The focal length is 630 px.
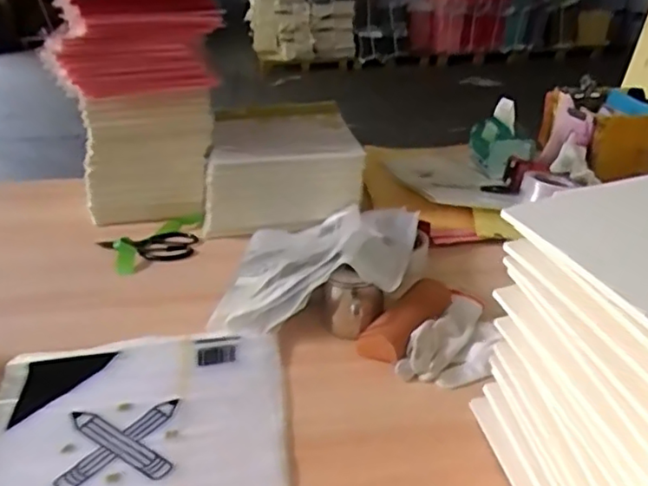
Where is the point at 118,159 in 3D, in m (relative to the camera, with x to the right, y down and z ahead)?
(-0.357, -0.145, 1.085)

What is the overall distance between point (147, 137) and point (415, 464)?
72.7 centimetres

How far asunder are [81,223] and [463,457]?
79.6 centimetres

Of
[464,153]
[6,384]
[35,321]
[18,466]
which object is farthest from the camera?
[464,153]

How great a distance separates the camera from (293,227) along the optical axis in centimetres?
107.6

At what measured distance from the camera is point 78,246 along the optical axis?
3.433 ft

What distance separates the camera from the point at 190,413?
2.300ft

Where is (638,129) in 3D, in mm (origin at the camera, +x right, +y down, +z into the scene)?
(597, -215, 1189)

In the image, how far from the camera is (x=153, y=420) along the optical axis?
691mm

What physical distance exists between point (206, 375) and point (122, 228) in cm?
45.3

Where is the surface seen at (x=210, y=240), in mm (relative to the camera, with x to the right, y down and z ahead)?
(-194, -4, 1068)

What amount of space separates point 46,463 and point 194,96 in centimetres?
66.1

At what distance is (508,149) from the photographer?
1238 millimetres

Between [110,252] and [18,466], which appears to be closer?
[18,466]

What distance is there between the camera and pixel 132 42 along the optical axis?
102.7 cm

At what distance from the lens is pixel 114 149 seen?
3.545 feet

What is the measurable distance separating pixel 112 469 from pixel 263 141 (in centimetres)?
82.7

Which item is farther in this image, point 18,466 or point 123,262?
point 123,262

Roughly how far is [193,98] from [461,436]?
0.718 m

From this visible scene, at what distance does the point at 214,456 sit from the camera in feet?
2.097

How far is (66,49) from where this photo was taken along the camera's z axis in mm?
970

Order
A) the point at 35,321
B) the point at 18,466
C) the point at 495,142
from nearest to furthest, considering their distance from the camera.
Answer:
the point at 18,466, the point at 35,321, the point at 495,142

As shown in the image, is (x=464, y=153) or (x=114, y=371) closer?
(x=114, y=371)
